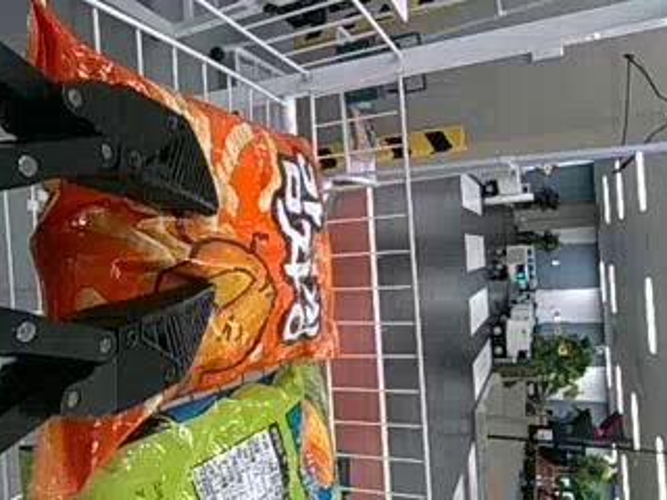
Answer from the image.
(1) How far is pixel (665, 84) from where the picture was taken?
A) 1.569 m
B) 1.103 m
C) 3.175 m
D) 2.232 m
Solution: A
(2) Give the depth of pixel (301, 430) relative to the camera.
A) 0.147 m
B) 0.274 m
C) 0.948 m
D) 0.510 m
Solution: B
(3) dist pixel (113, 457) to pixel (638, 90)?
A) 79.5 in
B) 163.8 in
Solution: A
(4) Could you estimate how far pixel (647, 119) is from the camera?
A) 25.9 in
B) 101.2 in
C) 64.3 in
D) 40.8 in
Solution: C
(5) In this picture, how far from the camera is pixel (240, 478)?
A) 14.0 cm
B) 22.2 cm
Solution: B
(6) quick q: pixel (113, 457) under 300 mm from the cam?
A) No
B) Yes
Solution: B
